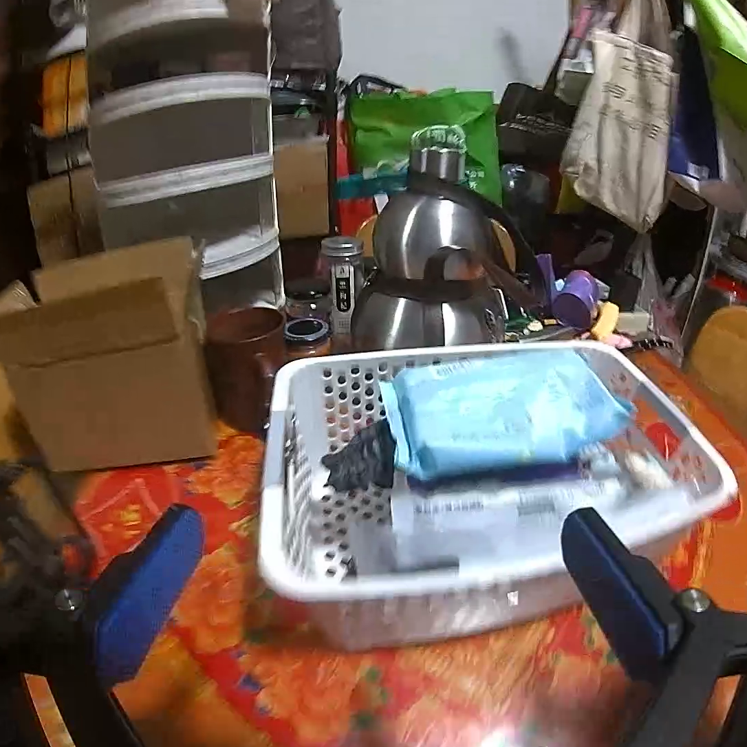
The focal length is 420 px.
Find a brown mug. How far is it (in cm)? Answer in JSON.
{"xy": [246, 351], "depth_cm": 39.7}
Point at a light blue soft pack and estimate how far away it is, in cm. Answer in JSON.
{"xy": [525, 407], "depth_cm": 24.3}
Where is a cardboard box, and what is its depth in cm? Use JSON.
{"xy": [104, 367], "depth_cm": 32.0}
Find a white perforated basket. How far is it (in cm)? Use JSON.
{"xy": [326, 398], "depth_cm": 35.2}
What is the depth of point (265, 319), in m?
0.45
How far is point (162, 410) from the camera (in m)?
0.36
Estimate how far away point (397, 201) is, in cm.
38.1
